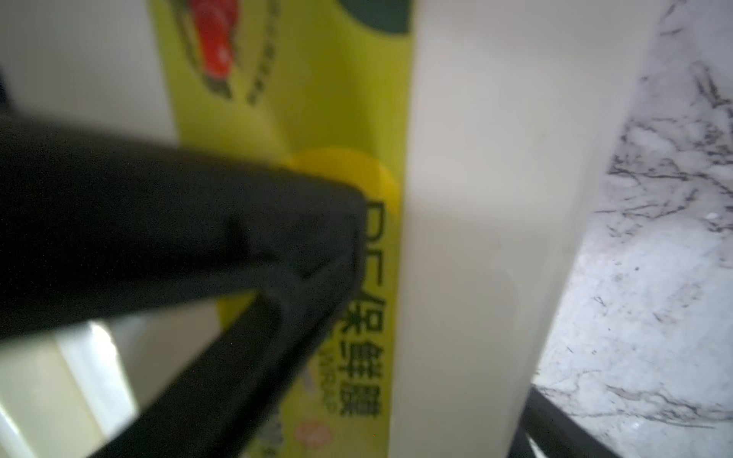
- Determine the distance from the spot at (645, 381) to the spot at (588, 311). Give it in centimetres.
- Roughly 5.9 centimetres
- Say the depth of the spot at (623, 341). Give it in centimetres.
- Roughly 14.1 centimetres
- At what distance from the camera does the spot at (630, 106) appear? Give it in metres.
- Roughly 0.107 metres
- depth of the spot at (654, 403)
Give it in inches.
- Roughly 6.0 inches
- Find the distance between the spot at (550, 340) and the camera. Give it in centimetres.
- Roughly 14.6 centimetres
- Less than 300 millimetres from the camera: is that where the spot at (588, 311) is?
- Yes
